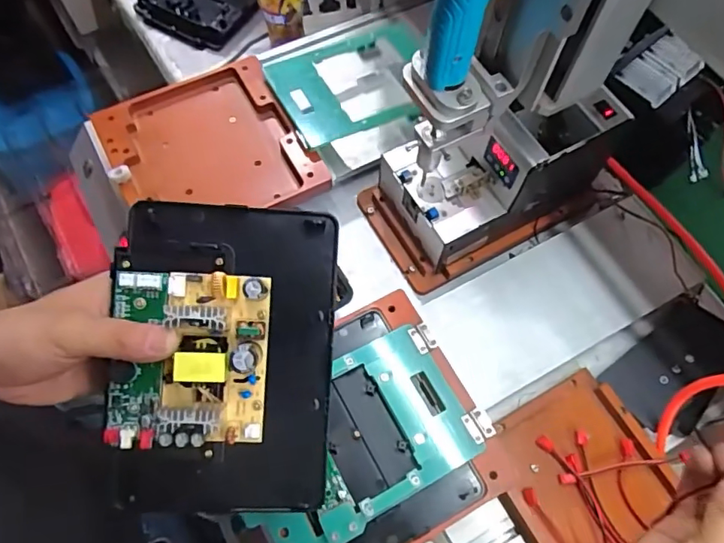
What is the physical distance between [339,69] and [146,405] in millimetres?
485

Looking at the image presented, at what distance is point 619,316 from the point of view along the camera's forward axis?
545mm

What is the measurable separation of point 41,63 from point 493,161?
1236 millimetres

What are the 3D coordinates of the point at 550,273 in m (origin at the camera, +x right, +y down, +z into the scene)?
(0.200, 0.003, 0.562)

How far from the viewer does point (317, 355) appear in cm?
33.5

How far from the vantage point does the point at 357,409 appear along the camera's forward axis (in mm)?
465

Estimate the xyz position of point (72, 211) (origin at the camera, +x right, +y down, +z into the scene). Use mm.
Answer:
(-610, -126, 1133)

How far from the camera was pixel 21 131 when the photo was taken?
1217 millimetres

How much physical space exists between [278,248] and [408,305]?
0.656 ft

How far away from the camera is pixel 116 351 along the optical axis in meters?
0.298

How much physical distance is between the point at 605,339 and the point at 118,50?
4.097 ft

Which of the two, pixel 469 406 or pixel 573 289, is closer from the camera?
pixel 469 406

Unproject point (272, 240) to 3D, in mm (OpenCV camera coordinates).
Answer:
(-56, -19, 338)

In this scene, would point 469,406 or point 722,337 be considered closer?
point 469,406

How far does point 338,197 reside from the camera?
0.635 meters

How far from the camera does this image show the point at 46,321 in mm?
303

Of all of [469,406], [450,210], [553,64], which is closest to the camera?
[553,64]

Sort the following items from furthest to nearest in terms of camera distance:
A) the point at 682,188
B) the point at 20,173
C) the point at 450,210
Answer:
the point at 20,173
the point at 682,188
the point at 450,210

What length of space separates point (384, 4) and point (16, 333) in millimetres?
683

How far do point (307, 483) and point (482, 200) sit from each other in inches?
12.87

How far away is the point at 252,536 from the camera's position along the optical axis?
0.502 m

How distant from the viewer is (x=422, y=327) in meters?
0.488

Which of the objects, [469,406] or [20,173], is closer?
[469,406]
